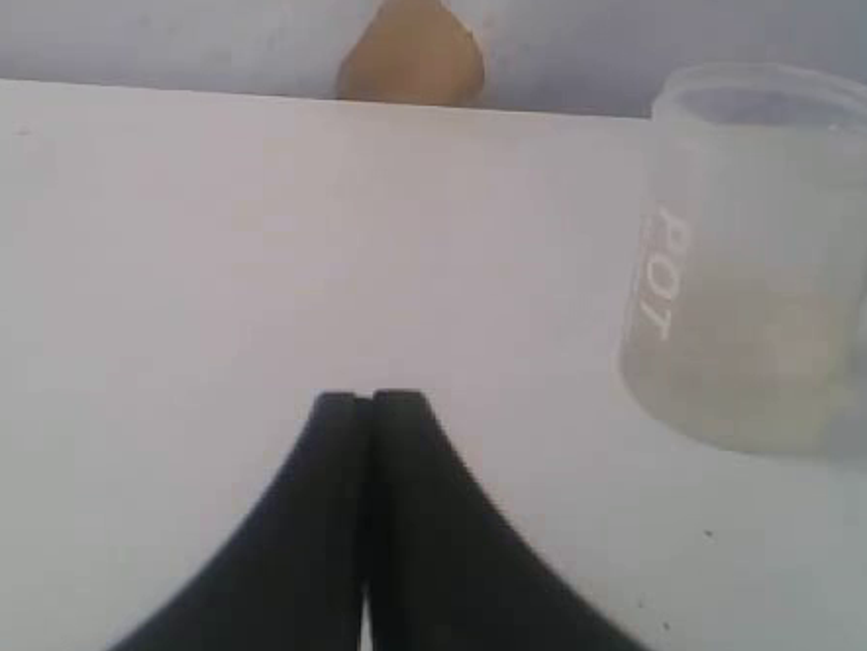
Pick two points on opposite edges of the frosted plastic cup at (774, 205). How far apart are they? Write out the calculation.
Real span ≈ 15.3 cm
Edges: (734, 447), (797, 69)
Span in the image = √((797 − 734)² + (447 − 69)²) = 383 px
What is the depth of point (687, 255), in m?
0.37
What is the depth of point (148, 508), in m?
0.35
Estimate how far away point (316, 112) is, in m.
0.66
